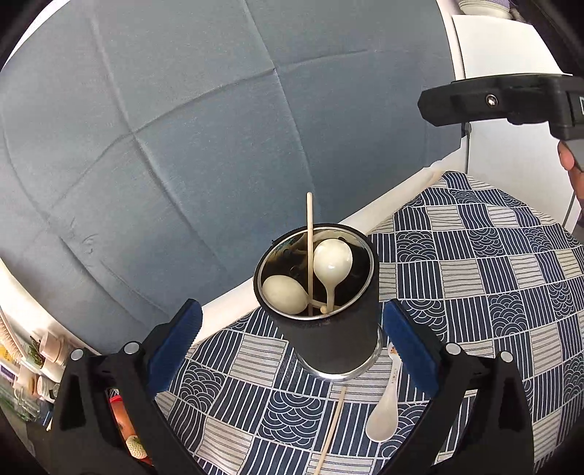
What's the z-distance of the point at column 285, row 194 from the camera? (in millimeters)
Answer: Approx. 351 millimetres
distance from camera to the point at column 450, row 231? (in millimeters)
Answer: Approx. 344 millimetres
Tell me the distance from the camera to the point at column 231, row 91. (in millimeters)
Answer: Approx. 238 millimetres
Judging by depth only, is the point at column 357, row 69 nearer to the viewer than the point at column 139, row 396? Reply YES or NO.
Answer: NO
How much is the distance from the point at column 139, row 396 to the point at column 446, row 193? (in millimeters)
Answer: Approx. 567 millimetres
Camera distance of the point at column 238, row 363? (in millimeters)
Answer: Approx. 290 millimetres
